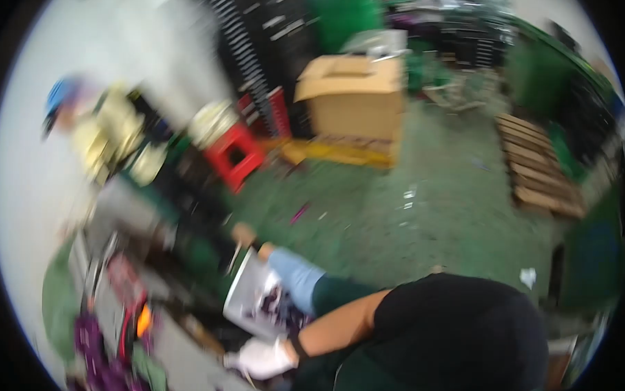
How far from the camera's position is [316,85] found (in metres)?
1.08

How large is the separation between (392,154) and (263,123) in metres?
0.98

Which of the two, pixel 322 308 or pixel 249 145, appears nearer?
pixel 322 308

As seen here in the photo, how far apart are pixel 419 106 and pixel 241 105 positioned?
157.7 cm

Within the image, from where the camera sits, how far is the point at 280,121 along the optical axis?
147.3cm

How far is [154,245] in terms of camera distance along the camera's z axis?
1485mm

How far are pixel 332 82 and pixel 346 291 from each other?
100.8 centimetres

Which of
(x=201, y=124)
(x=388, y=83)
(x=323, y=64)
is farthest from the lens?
(x=201, y=124)

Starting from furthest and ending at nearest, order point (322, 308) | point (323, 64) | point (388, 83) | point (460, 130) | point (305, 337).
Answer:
point (460, 130) > point (323, 64) > point (388, 83) > point (322, 308) > point (305, 337)

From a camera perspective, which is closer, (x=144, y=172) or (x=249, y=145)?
(x=144, y=172)

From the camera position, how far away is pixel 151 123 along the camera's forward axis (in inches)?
41.71

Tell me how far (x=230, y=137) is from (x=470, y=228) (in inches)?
74.49

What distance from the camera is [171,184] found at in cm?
160.2

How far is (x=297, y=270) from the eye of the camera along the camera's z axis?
0.68 meters

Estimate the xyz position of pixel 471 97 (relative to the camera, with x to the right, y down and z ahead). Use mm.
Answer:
(1386, -840, 1302)

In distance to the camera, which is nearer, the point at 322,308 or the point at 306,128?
the point at 322,308

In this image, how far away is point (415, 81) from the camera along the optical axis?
1644 mm

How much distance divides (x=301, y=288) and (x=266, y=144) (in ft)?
4.16

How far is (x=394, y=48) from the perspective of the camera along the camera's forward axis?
1.12m

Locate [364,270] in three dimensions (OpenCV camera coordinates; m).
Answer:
(0.312, 0.452, 1.187)

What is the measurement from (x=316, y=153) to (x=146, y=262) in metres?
1.76

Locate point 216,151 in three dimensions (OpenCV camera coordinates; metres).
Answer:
(-0.752, -0.342, 1.519)

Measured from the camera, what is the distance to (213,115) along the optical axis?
1319 mm
